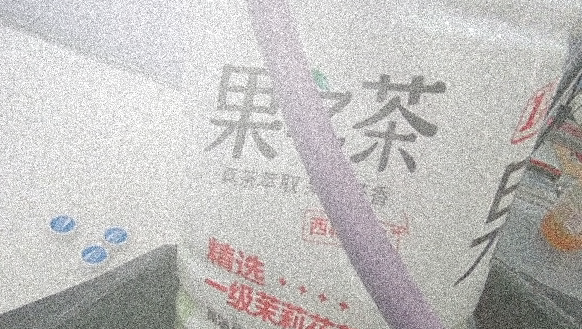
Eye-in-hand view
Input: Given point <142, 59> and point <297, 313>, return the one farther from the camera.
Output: Point <142, 59> is the more distant one.
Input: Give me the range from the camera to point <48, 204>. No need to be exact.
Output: That's 581 mm.
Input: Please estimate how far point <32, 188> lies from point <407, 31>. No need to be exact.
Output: Roughly 605 mm.
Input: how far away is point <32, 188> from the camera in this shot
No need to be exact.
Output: Its depth is about 593 mm.
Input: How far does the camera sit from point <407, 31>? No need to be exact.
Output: Depth: 87 mm.
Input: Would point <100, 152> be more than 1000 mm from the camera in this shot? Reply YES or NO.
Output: NO
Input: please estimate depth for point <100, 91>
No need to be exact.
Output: Estimated at 778 mm.
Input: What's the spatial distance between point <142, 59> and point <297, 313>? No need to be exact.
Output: Approximately 877 mm.
